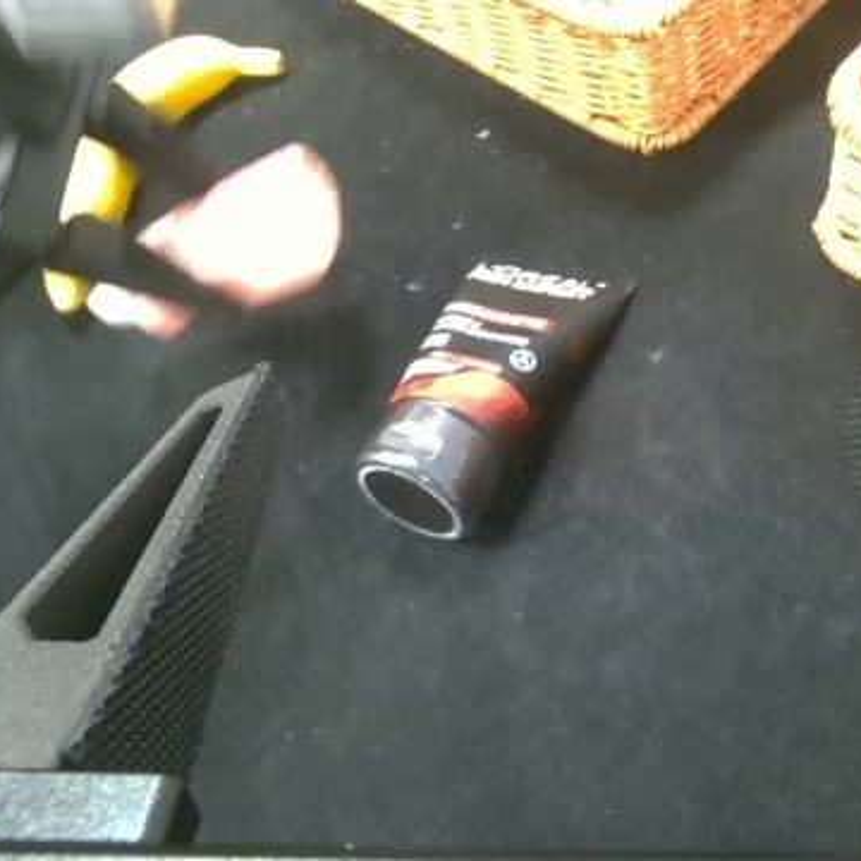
If your gaze crosses the photo side to side and lands on the tube later than the banana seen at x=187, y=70, which edge is it heading toward, left or right?

right

If you scanned the image starting at its right edge, which would you reach last, the tube or the banana?

the banana

If a sonar at the camera pinged, whose echo would come back last, the tube or the banana?

the banana

